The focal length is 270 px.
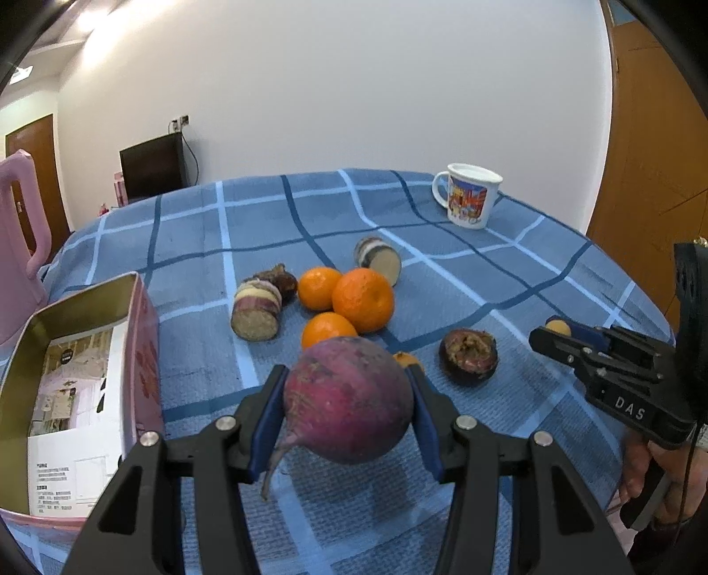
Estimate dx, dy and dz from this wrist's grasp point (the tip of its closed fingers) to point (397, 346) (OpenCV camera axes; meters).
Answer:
(0.038, -0.002, 0.066)

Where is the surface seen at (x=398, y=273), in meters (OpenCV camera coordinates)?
(0.051, -0.029, 0.262)

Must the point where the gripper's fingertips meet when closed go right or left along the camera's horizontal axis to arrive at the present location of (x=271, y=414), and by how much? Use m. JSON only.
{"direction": "left", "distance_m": 0.026}

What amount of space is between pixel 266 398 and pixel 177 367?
0.124 meters

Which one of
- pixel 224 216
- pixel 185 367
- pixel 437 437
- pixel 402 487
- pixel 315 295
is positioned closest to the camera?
pixel 437 437

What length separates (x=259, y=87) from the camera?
107.6cm

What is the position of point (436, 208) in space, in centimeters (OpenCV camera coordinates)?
(16.6, -17.4, 46.2)

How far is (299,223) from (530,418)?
1.178ft

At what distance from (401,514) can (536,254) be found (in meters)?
0.413

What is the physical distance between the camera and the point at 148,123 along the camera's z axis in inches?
50.24

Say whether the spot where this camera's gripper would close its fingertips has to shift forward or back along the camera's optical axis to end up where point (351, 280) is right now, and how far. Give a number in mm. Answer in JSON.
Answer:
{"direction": "forward", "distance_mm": 61}

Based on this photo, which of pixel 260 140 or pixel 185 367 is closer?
pixel 185 367

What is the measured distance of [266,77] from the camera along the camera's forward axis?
1.035m

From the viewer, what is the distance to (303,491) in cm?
11.0

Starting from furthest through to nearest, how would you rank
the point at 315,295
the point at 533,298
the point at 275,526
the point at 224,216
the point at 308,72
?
1. the point at 308,72
2. the point at 224,216
3. the point at 533,298
4. the point at 315,295
5. the point at 275,526

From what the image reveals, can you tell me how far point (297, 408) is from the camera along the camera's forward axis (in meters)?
0.087

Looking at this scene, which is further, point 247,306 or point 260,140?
point 260,140

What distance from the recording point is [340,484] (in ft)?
0.376

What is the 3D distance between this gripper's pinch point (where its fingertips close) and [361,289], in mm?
73

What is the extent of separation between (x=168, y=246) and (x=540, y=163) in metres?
1.500

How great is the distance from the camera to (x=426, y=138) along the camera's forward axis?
1.081 m

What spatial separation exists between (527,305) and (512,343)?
0.085 m

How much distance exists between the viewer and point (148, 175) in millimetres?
1391

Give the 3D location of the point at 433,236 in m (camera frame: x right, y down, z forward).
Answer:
(0.124, -0.095, 0.368)

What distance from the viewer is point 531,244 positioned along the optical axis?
36.4 cm

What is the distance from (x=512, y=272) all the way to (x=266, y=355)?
310 mm

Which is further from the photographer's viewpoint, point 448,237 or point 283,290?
point 448,237
